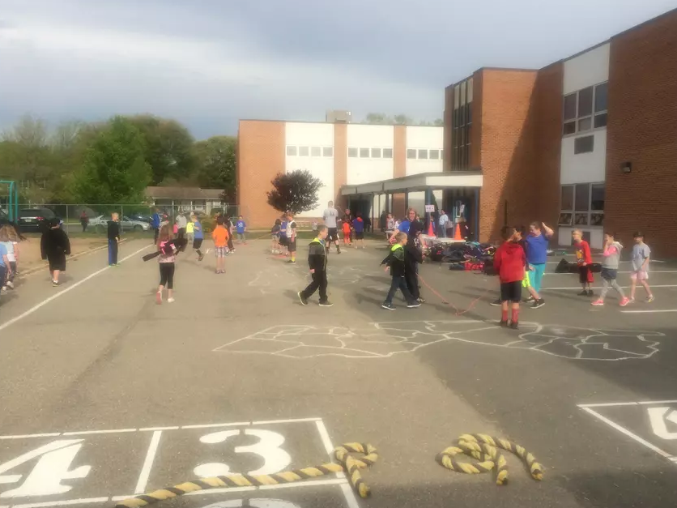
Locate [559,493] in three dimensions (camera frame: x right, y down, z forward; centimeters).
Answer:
(153, 165, 450)

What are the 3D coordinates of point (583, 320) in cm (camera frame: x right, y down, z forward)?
(428, 116, 1137)

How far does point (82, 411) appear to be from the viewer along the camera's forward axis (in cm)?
641

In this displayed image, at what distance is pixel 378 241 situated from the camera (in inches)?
1423

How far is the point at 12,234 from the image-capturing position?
15.1m

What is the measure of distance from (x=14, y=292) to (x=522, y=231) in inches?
441

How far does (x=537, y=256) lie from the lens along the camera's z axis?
499 inches

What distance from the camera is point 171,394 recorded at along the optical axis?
6.97 metres

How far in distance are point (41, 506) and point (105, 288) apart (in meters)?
12.2

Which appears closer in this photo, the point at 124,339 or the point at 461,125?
the point at 124,339

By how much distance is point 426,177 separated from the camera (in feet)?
95.2

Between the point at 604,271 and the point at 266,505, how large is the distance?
10416 millimetres

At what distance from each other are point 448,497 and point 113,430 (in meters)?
3.06

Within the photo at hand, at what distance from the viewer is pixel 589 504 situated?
171 inches

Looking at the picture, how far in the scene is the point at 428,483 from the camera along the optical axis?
15.4 feet

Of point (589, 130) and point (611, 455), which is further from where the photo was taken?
point (589, 130)

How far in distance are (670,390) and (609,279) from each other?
6.30m

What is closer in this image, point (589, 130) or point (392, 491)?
point (392, 491)

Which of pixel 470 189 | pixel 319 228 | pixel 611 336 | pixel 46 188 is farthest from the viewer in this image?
pixel 46 188

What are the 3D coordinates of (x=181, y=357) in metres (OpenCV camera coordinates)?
(-2.04, 1.35, 8.66)

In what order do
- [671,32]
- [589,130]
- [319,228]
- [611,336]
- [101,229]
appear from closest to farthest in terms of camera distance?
[611,336], [319,228], [671,32], [589,130], [101,229]

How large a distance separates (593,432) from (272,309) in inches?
310

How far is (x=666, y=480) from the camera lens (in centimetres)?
471
